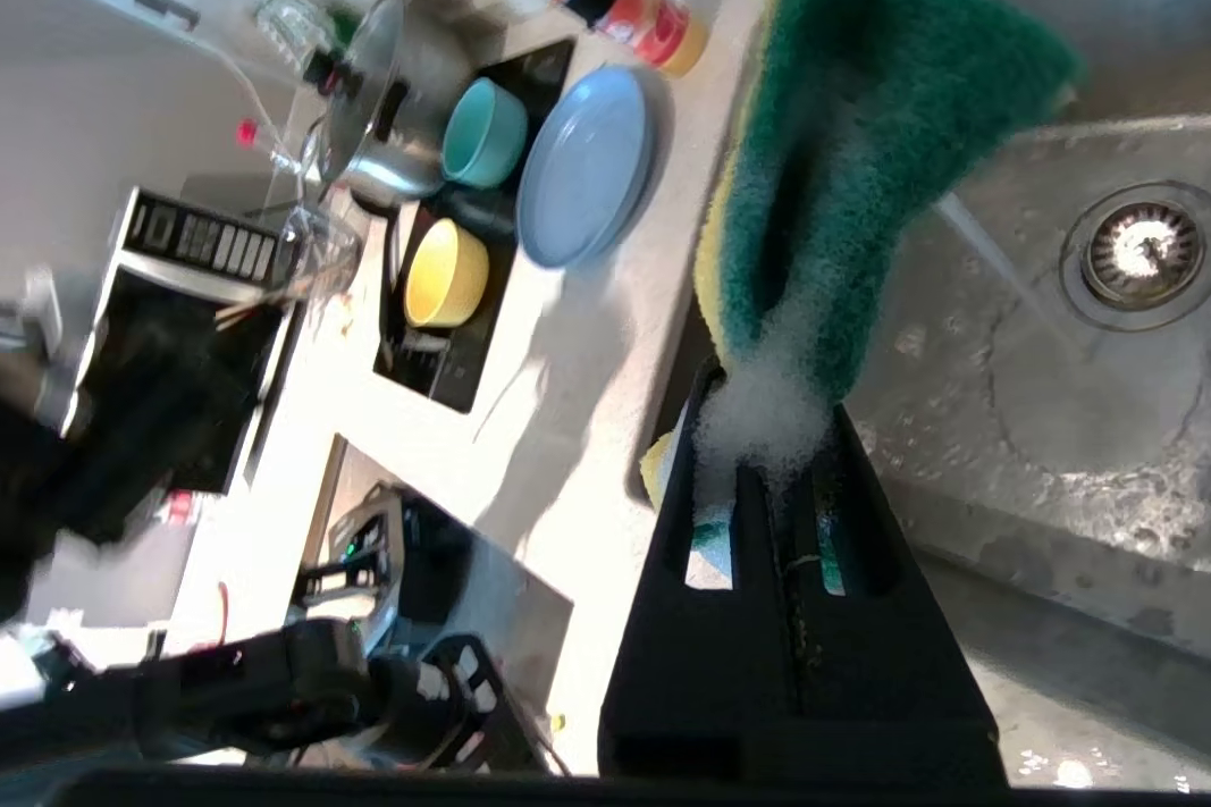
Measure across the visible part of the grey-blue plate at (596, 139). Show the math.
Real span ≈ 19.8 cm
Edges: (551, 267), (622, 68)
Span in the image = √((622 - 551)² + (267 - 68)²) = 211 px
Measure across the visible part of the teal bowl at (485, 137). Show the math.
Real span ≈ 11.2 cm
Edges: (462, 183), (508, 92)
Span in the image = √((508 - 462)² + (183 - 92)²) = 102 px
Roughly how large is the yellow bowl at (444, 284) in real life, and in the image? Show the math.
Real span ≈ 11.1 cm
Edges: (434, 326), (460, 228)
Span in the image = √((460 - 434)² + (326 - 228)²) = 101 px
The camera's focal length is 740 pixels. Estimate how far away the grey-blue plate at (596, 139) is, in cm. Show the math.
Distance = focal length × real span / span in the image = 740 × 19.8 / 211 = 69.4 cm
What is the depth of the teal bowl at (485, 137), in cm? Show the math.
Distance = focal length × real span / span in the image = 740 × 11.2 / 102 = 81.3 cm
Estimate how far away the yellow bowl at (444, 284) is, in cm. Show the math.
Distance = focal length × real span / span in the image = 740 × 11.1 / 101 = 81.3 cm
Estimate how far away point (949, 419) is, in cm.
62.8
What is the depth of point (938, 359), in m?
0.644
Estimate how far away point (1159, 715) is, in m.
0.341
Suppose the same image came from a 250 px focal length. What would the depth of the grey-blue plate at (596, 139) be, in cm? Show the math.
Distance = focal length × real span / span in the image = 250 × 19.8 / 211 = 23.5 cm
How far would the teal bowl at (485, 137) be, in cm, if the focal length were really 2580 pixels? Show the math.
Distance = focal length × real span / span in the image = 2580 × 11.2 / 102 = 283.3 cm
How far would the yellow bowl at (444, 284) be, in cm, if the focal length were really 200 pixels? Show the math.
Distance = focal length × real span / span in the image = 200 × 11.1 / 101 = 22.0 cm
